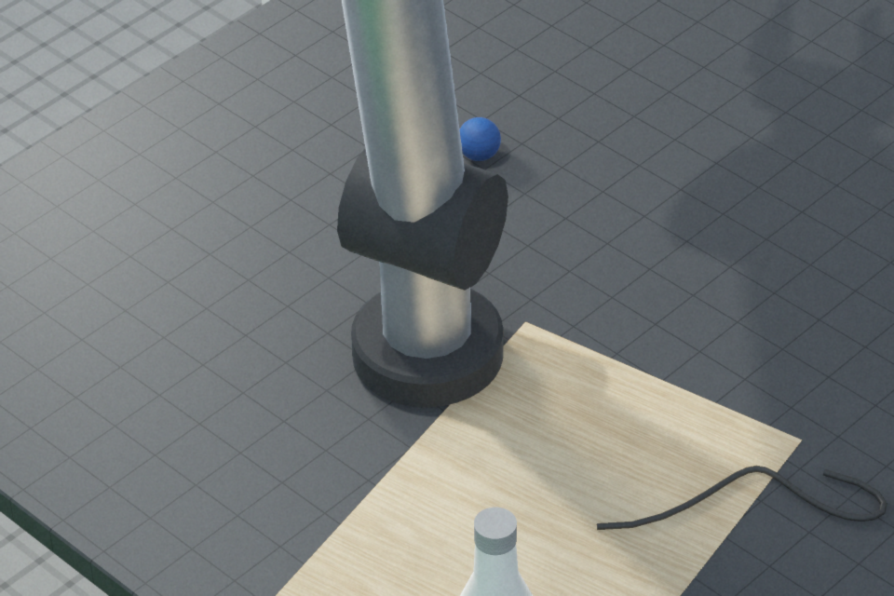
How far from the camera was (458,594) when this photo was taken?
231.9 cm

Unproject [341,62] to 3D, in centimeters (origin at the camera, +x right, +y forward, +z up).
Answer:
(-10.0, 281.5, 22.3)

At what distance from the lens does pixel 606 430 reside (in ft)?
8.030

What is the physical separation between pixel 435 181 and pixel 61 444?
395mm

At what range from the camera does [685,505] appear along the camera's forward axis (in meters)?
2.377

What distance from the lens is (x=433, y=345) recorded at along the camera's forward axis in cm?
245.6

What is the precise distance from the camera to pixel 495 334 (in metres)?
2.484

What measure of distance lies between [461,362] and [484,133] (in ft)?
0.978

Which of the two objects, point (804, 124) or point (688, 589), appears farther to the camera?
point (804, 124)

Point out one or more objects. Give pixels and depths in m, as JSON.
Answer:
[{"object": "ball", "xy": [480, 139], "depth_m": 2.677}]

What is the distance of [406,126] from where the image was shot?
2.272 m

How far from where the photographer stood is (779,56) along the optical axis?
2.809m

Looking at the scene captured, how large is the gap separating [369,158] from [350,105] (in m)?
0.436

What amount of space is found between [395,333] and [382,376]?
0.122 feet

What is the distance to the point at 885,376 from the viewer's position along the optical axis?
2.489m

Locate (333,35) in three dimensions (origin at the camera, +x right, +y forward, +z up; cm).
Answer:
(-10.9, 284.6, 25.2)

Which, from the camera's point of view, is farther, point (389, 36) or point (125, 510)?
point (125, 510)
